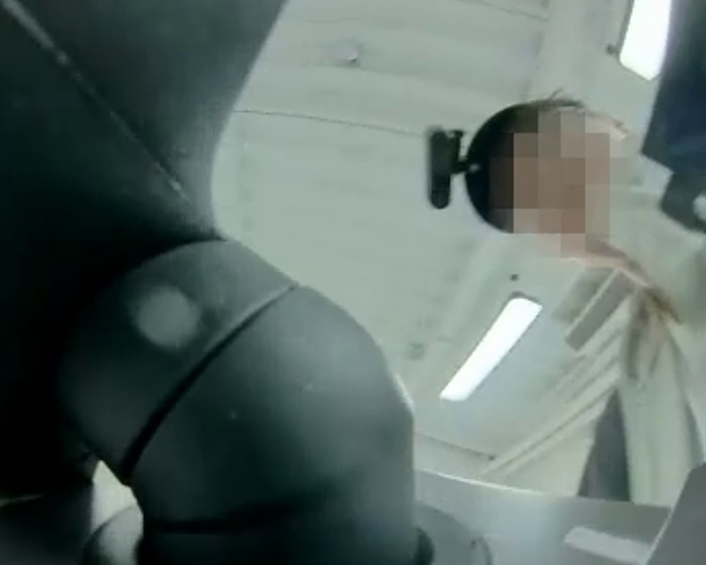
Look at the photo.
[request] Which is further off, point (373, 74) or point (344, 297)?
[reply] point (344, 297)
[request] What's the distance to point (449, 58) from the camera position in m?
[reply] 1.29 m
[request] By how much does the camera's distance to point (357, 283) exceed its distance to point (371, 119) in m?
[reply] 0.69 m
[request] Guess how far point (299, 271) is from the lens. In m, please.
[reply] 2.34 m
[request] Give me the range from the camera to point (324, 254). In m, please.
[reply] 2.18 m
